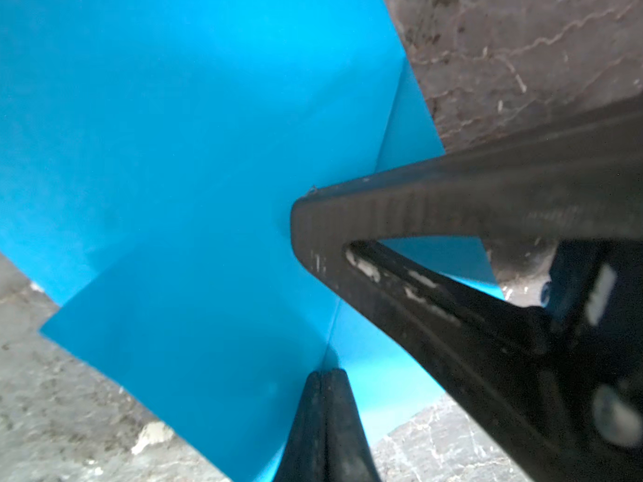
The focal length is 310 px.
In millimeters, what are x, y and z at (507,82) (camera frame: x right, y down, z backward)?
(49, -39, -78)

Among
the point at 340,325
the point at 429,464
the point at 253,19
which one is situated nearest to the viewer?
the point at 253,19

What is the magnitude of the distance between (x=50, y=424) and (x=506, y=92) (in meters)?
0.147

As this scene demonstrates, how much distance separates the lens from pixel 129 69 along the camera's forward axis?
0.065 metres

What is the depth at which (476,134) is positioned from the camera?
0.268ft

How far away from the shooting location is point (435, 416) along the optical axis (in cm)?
11.4

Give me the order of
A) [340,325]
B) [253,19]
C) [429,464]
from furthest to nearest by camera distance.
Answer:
[429,464], [340,325], [253,19]

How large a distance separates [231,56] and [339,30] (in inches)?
0.99

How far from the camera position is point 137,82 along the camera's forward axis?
67mm

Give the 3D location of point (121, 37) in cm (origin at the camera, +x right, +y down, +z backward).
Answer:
(-4.2, -4.0, -6.3)

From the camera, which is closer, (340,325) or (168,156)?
(168,156)

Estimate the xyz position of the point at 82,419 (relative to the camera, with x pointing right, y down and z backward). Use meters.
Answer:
(-0.065, 0.045, -0.090)

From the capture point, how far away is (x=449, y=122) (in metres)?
0.079

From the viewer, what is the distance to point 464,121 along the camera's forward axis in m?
0.080

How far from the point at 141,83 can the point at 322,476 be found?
8.8 cm

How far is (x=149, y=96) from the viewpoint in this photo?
6.8cm

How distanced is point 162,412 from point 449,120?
0.109 meters

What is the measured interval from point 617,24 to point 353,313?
0.338 feet

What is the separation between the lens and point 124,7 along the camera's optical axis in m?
0.062

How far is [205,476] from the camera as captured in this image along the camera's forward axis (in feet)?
0.340

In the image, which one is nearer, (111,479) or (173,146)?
(173,146)

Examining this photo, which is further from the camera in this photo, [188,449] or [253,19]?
[188,449]

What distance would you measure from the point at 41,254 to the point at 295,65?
2.81 inches
